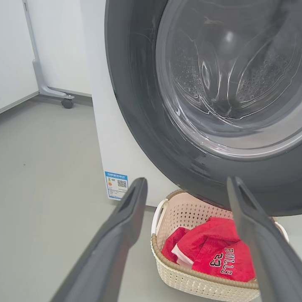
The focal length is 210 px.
- What's the 3D distance the spot at (6, 266) to the spot at (30, 209) (inches)? Round it.
- approx 6 in
- Estimate how far from the lens the spot at (3, 165) is. Report lengths in inches. Round it.
- 26 in or so.
- the depth at the spot at (0, 287) (inches)? Round it.
- Its depth is about 16 in.
- how much behind the spot at (6, 266) is the spot at (30, 209)
Report lengths in inches. Round it.
- Estimated 5 in.
- From this vantage point, how far off is the spot at (5, 256) (inches)? Round it.
- Approximately 18 in.
- What's the range from the camera to the spot at (2, 279) (inches)? Round it.
- Somewhere near 17 in.
- Between the spot at (0, 287) and the spot at (3, 165), how far is it (inches)? Round it.
- Looks like 14 in.
- how far is the spot at (2, 279) from the spot at (5, 256) in real life
Report lengths in inches. Round it.
- Around 2 in, point to point.
